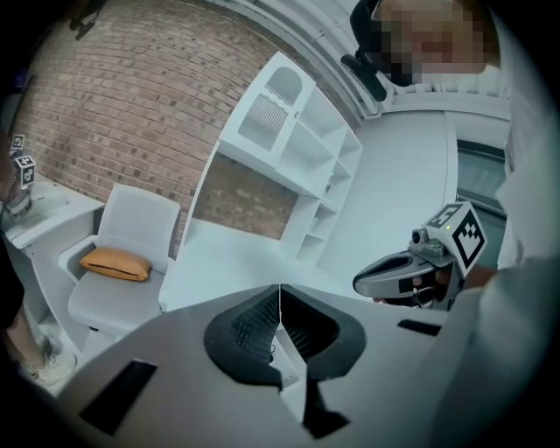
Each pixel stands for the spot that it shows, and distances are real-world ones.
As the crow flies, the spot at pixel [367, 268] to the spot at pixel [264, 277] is 49.4 centimeters.
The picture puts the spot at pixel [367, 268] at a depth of 17.2 centimeters.
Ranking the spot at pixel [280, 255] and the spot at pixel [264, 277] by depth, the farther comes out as the spot at pixel [280, 255].
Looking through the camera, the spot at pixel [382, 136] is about 109.5 centimeters away.
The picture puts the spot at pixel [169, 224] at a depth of 63.1 centimeters.
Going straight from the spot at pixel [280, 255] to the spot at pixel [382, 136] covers 165.3 centimeters.
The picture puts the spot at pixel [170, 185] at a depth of 64.8 centimeters.
